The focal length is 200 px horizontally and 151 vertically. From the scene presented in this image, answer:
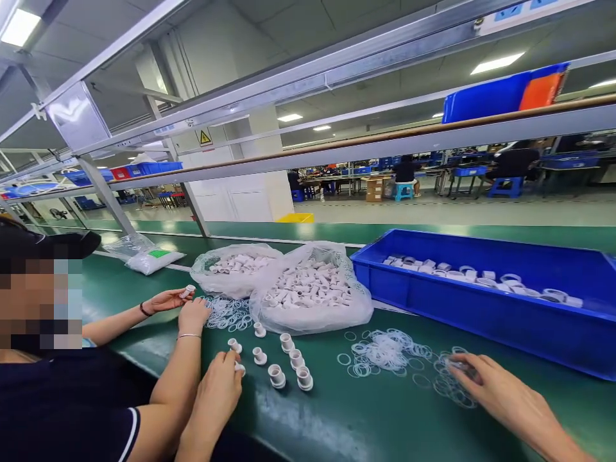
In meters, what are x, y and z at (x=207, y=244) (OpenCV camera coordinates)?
(-0.807, 0.145, 1.511)

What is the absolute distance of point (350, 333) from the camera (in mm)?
523

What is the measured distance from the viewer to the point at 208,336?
52.0cm

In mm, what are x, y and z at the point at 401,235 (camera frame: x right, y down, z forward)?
(359, 22, 852)

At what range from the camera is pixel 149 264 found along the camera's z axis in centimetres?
89.5

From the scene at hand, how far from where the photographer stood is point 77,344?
0.346 meters

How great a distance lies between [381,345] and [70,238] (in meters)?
0.689

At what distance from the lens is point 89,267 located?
954 mm

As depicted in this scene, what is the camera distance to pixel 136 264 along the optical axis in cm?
88.6

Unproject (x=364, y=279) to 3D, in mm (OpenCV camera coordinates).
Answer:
(167, 195, 639)

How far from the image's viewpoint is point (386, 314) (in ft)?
1.963

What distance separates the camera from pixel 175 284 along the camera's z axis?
971 mm

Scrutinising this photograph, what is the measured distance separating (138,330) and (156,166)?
2.615 ft

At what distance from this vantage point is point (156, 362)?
0.438 m

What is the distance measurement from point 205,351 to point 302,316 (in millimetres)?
263
